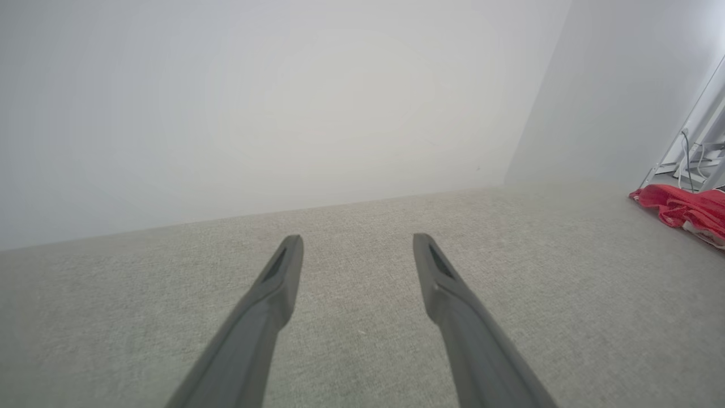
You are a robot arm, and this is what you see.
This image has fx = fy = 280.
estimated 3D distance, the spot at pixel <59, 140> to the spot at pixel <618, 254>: 60.8 cm.
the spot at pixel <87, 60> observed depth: 28.6 cm.
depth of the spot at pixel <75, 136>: 31.5 cm.
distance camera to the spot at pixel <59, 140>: 31.0 cm.
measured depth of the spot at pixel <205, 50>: 32.6 cm.
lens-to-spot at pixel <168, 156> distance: 36.7 cm.
